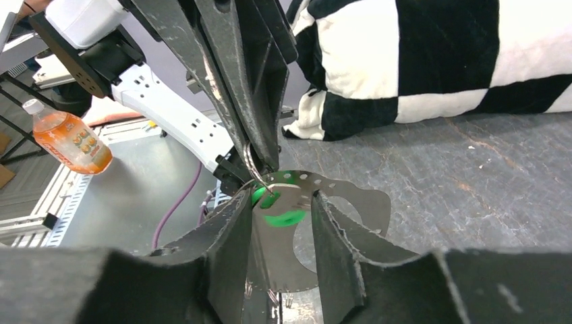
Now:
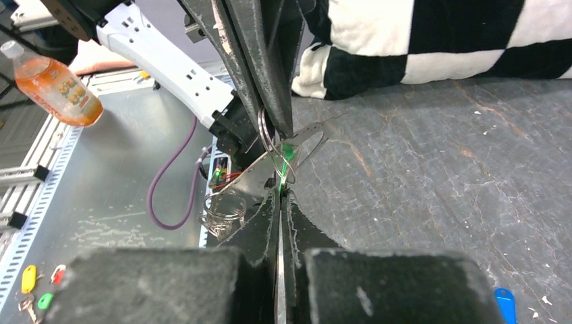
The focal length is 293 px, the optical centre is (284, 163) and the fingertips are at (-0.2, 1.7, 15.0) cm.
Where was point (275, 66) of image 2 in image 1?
[261, 108]
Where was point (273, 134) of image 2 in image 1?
[261, 167]
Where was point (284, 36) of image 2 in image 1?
[272, 83]
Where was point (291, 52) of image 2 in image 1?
[277, 96]
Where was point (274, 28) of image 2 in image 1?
[259, 76]
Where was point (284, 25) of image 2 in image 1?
[271, 74]
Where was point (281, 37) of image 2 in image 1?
[268, 84]
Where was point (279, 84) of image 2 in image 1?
[265, 123]
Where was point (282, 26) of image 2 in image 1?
[270, 75]
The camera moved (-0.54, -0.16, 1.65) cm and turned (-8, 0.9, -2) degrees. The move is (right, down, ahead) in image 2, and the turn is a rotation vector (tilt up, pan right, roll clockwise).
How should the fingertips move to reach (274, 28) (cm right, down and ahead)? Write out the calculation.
In image 1: (259, 76)
Lens distortion: too large to triangulate
Depth ≈ 13.4 cm
Right of the camera = (x − centre x) × depth / focal length = (274 − 284) × 13.4 / 293 = -0.5 cm
Down from the camera = (y − centre y) × depth / focal length = (28 − 163) × 13.4 / 293 = -6.2 cm
Offset = (right, down, depth) − fingertips = (-0.5, -6.2, 13.4) − (-0.2, 1.7, 15.0) = (-0.3, -7.9, -1.6) cm
Would closing now pinch that exact spot? no
